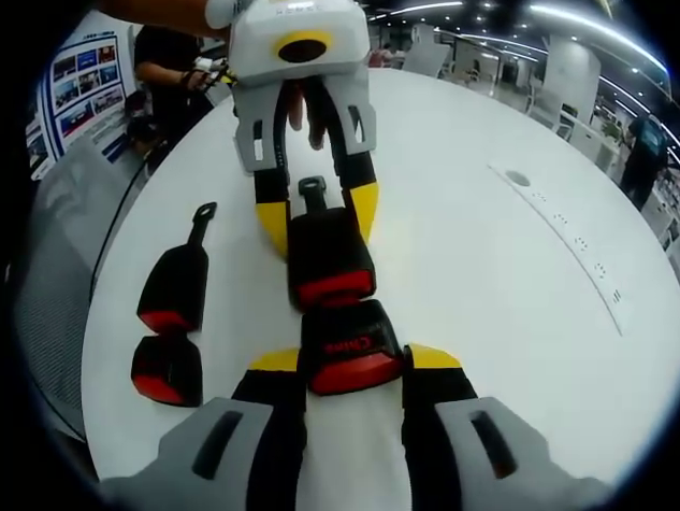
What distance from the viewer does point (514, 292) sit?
5.36 inches

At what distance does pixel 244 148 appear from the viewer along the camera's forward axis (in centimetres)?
12.9

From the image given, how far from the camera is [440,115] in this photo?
0.40 meters

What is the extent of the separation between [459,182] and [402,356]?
0.22m

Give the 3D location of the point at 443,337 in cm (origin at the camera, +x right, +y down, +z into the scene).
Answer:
(6.4, 5.1, 12.4)

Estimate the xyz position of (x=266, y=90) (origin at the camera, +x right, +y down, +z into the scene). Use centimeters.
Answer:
(-4.7, -10.4, 11.1)

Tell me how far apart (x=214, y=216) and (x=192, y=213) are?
0.04m

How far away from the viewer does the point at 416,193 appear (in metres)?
0.22

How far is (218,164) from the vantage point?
31.1 cm

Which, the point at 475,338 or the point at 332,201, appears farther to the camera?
the point at 332,201

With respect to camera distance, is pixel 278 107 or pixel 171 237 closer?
pixel 278 107

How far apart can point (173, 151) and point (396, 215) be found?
600mm

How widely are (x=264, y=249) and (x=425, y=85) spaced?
33.57 inches

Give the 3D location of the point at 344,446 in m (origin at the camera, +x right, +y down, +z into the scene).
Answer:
(0.001, 0.101, 0.088)

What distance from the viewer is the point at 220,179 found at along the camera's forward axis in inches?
10.81

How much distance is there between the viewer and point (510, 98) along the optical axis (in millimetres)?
2468

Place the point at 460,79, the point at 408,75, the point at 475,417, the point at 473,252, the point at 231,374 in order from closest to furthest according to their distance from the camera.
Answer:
the point at 475,417 < the point at 231,374 < the point at 473,252 < the point at 408,75 < the point at 460,79

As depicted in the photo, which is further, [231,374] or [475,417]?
[231,374]

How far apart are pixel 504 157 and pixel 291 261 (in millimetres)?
374

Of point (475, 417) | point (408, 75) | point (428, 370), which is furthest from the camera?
point (408, 75)

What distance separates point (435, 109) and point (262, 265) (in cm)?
53.3

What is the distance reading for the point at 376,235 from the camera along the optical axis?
0.602 ft

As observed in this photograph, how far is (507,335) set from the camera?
4.58 inches
